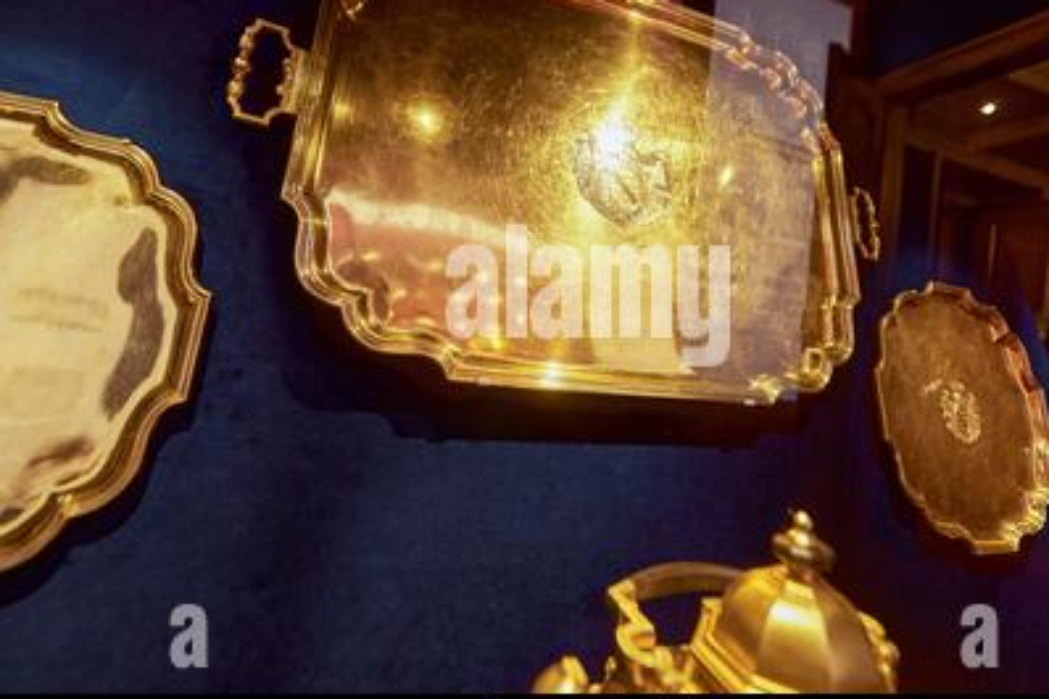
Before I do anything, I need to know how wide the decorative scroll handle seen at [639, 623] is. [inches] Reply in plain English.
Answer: The real width of the decorative scroll handle seen at [639, 623] is roughly 3.5 inches.
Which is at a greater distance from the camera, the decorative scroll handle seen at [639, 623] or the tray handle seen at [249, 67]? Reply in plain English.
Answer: Checking the decorative scroll handle seen at [639, 623] against the tray handle seen at [249, 67], the farther from the camera turns out to be the tray handle.
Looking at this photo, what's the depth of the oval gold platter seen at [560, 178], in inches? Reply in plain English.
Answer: Seen from the camera, the oval gold platter seen at [560, 178] lies at a depth of 24.3 inches.
